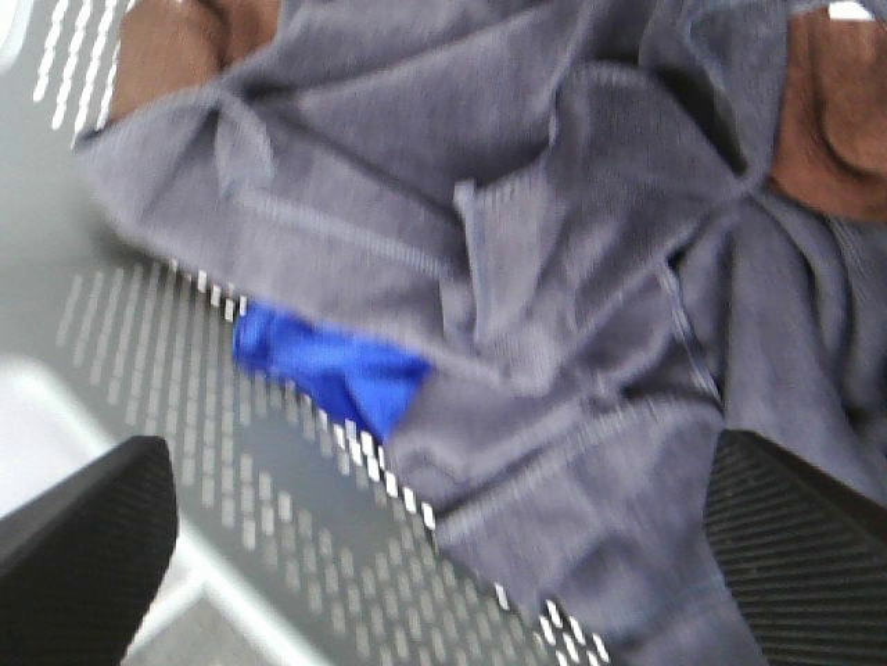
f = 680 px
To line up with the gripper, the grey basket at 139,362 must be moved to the right in this image.
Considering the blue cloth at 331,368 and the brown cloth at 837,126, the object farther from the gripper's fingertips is the blue cloth.
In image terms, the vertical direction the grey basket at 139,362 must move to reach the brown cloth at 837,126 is up.
